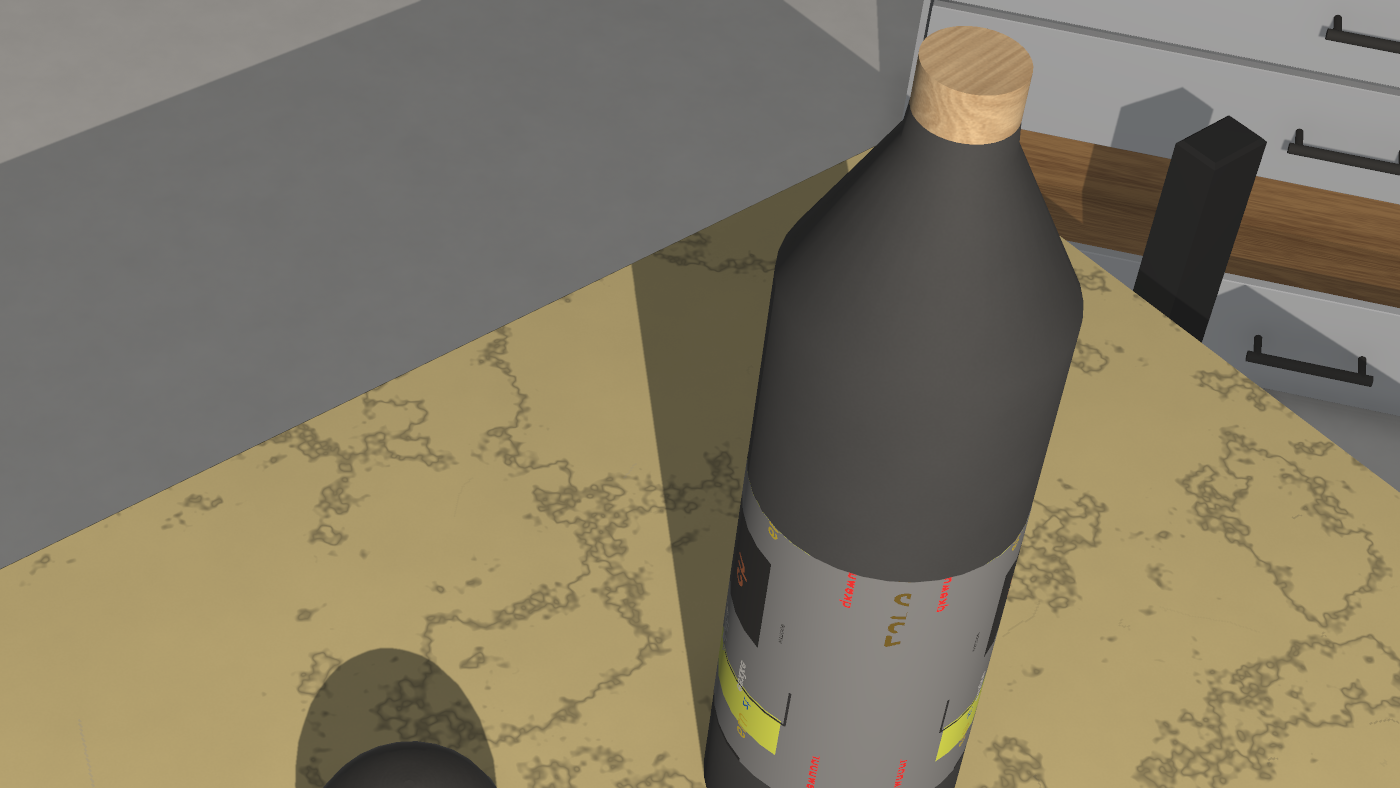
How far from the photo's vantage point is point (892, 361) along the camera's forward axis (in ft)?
2.050

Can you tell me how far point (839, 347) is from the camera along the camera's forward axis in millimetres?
630

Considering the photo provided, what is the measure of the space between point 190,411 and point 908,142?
1.677 metres

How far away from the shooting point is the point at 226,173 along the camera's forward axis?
2.451 m

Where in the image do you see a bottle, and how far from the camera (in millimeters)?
(895, 443), 641 millimeters

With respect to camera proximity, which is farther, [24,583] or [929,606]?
[24,583]

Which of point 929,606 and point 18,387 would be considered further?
point 18,387

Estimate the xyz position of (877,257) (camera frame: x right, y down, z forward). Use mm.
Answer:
(47, -36, 621)

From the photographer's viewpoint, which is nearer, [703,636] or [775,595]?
[775,595]

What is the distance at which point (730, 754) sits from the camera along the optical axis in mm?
776

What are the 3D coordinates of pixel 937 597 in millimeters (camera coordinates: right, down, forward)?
(70, 60, 688)

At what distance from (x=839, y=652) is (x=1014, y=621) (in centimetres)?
18.8

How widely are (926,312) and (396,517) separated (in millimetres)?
329

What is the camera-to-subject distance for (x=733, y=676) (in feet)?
2.474

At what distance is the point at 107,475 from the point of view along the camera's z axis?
84.00 inches

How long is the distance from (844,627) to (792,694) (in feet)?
0.137

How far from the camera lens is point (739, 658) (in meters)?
0.744

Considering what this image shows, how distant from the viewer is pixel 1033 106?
7.743 feet
